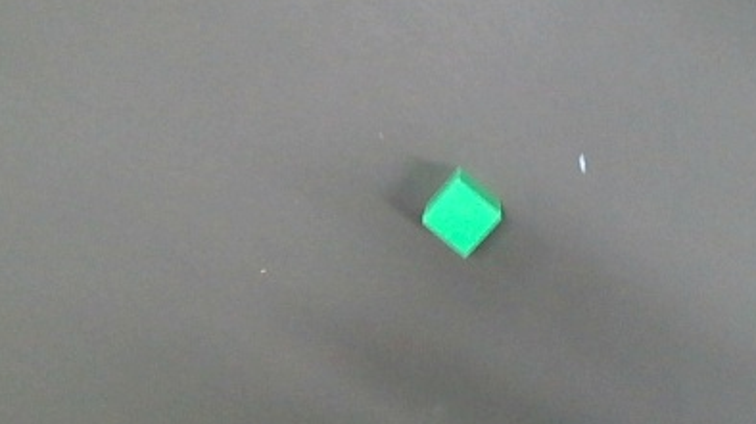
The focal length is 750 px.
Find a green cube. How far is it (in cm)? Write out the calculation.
Position in the image: (463, 215)
Edge pixels: (437, 191), (488, 235)
Size in pixels = sqrt((488 - 437)^2 + (235 - 191)^2) = 67 px
Real size: about 4.3 cm
Depth = focal length * real size / size in pixels = 750 * 4.3 / 67 = 48.1 cm
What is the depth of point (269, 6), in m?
0.464
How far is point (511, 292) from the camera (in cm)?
50.4
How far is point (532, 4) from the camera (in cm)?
44.8
